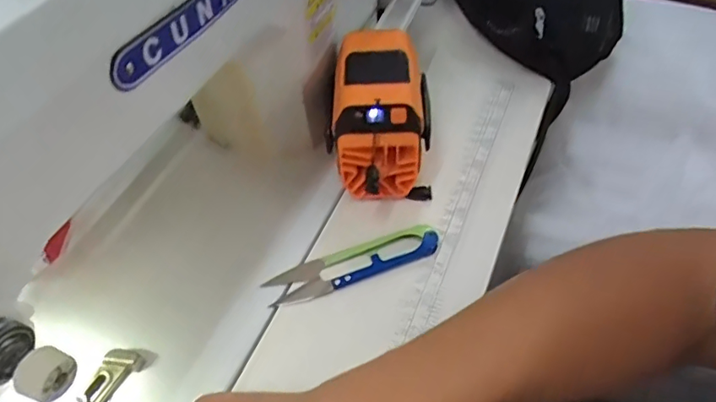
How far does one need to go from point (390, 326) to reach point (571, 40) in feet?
0.972

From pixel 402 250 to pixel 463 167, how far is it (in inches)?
3.67

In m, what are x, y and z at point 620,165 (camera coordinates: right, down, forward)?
(0.245, -0.034, 0.511)

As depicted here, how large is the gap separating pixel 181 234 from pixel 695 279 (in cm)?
32.6

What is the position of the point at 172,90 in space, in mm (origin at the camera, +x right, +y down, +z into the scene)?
(-121, -72, 356)

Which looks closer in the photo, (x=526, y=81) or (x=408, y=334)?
(x=408, y=334)

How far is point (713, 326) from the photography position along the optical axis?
0.269 meters

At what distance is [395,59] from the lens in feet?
1.240

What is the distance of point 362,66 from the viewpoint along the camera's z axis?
15.13 inches

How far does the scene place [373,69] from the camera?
15.01 inches

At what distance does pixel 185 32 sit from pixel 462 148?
10.18 inches

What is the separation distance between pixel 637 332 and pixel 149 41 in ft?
0.871

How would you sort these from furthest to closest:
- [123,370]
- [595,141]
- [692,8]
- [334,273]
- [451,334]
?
[595,141]
[692,8]
[334,273]
[123,370]
[451,334]

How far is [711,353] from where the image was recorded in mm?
276

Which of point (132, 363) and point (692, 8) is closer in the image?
point (132, 363)

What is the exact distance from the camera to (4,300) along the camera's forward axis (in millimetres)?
216

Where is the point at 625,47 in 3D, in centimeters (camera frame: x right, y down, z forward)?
(24.2, -13.9, 49.6)

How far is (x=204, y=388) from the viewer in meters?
0.325

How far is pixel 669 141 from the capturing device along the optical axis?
1.681 ft

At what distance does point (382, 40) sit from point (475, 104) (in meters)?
0.112

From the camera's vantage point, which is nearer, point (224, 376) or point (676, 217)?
point (224, 376)

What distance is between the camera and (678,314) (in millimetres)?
267

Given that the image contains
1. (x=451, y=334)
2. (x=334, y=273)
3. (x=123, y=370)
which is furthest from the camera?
(x=334, y=273)
